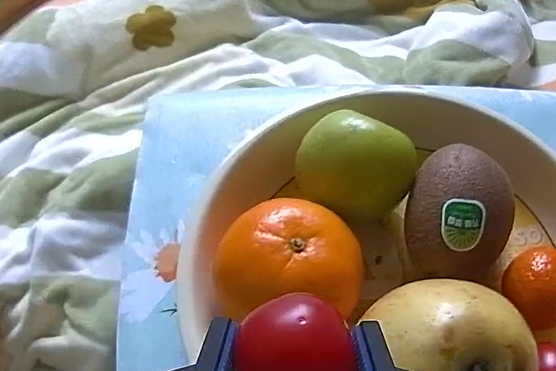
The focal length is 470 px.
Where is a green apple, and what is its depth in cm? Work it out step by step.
Position in the image: (355, 163)
Endpoints: (303, 138), (405, 194)
Span in the image = √((405 - 303)² + (194 - 138)²) = 116 px
Actual span ≈ 4.9 cm
Depth = focal length · actual span / span in the image = 470 · 4.9 / 116 = 19.9 cm
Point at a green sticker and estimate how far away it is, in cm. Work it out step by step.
Position in the image: (460, 212)
Endpoints: (458, 251), (465, 199)
Span in the image = √((465 - 458)² + (251 - 199)²) = 52 px
Actual span ≈ 2.1 cm
Depth = focal length · actual span / span in the image = 470 · 2.1 / 52 = 19.0 cm
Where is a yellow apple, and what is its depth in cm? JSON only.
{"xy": [456, 353], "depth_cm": 13.1}
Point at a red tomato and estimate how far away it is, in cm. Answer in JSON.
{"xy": [296, 361], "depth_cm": 10.2}
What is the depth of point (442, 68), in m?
0.474
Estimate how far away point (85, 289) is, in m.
0.388
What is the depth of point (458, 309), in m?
0.139
